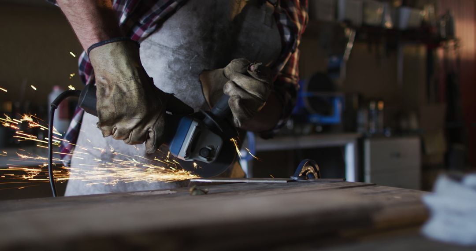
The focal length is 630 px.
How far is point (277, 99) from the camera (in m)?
1.585
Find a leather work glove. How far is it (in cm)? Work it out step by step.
Position in the image: (129, 95)
Endpoints: (103, 42), (154, 151)
Span in pixels = √((154 - 103)² + (151 - 42)²) = 120 px
Actual span ≈ 22.9 cm
Depth = focal length · actual span / span in pixels = 630 · 22.9 / 120 = 120.2 cm
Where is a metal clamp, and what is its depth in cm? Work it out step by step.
Position in the image: (307, 171)
Endpoints: (291, 176), (318, 167)
Span in pixels = √((318 - 291)² + (176 - 167)²) = 28 px
Actual span ≈ 6.1 cm
Depth = focal length · actual span / span in pixels = 630 · 6.1 / 28 = 137.2 cm
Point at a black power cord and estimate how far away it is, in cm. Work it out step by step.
Position in the image: (51, 132)
Endpoints: (53, 196), (63, 91)
Span in pixels = √((63 - 53)² + (196 - 91)²) = 105 px
Actual span ≈ 21.9 cm
Depth = focal length · actual span / span in pixels = 630 · 21.9 / 105 = 131.4 cm
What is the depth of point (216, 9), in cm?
142.6
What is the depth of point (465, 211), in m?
0.794
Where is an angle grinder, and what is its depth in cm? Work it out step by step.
Position in the image: (180, 133)
Endpoints: (50, 112), (236, 145)
Span in pixels = √((236 - 50)² + (145 - 112)²) = 189 px
Actual span ≈ 37.3 cm
Depth = focal length · actual span / span in pixels = 630 · 37.3 / 189 = 124.3 cm
